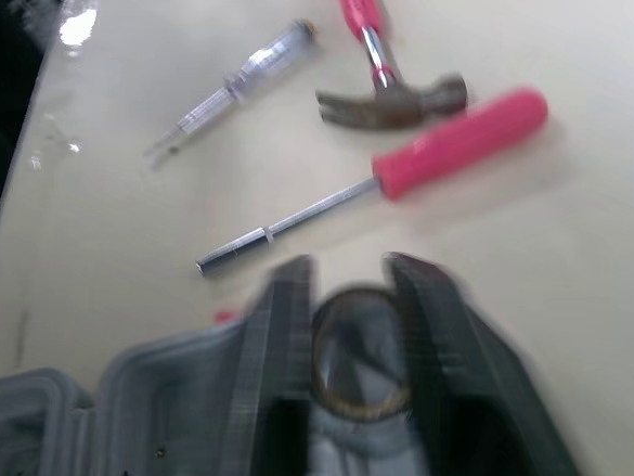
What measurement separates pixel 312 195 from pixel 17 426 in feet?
0.483

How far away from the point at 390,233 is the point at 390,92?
79 millimetres

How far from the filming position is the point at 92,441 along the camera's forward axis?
0.450ft

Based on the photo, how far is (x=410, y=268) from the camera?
0.083 metres

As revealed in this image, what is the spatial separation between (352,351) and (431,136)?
0.115 m

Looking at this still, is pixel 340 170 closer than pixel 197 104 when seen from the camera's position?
Yes

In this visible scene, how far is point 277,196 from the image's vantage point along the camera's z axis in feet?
0.662

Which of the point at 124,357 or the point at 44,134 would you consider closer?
the point at 124,357

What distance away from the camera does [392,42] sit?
25.2 cm

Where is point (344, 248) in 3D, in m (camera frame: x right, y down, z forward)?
(0.011, 0.005, 0.179)

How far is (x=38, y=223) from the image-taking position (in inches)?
8.79

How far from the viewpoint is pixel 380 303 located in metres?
0.104

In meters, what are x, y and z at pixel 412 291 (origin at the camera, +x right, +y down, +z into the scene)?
(0.017, 0.010, 0.077)

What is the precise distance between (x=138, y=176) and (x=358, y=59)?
0.141m

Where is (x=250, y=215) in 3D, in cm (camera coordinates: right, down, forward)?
(-3.1, -1.1, 19.9)

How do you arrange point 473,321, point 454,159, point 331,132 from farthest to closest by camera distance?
point 331,132 > point 454,159 > point 473,321

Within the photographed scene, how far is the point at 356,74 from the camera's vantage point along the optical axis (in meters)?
0.241

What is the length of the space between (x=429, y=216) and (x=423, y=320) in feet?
0.385

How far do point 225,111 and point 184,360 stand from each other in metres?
0.148

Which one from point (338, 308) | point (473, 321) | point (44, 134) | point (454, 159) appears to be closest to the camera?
point (473, 321)

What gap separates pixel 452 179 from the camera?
7.49 inches

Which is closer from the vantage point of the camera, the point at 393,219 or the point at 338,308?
the point at 338,308

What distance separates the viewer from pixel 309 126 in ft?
0.737
